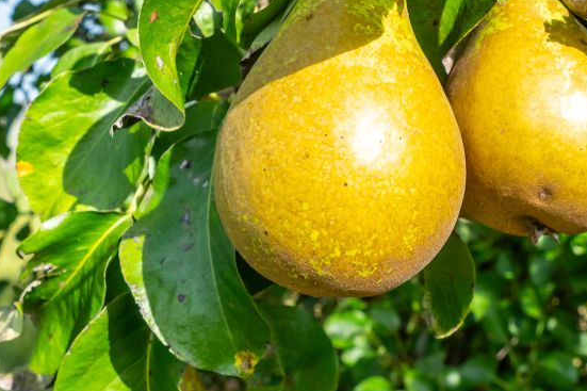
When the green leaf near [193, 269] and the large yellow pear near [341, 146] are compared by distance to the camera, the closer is the large yellow pear.
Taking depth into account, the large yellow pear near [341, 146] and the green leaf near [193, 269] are 3 inches apart.
